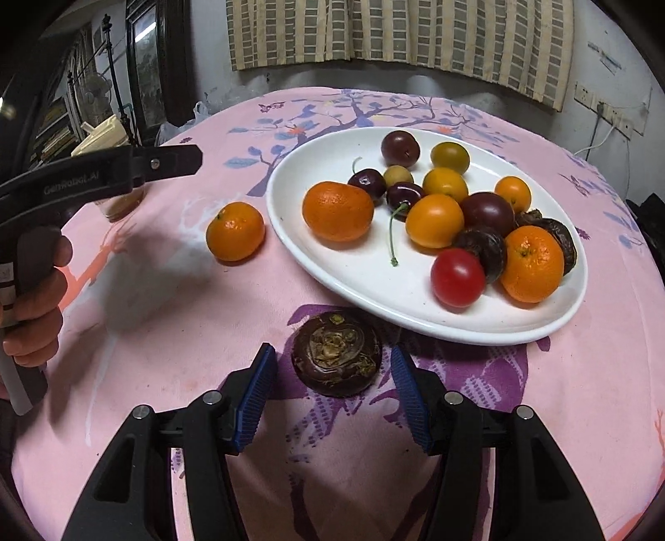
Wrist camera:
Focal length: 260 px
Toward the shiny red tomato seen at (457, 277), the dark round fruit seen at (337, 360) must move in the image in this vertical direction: up.
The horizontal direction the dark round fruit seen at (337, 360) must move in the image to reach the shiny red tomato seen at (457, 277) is right.
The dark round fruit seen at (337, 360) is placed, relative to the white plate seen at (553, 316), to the left in this shot.
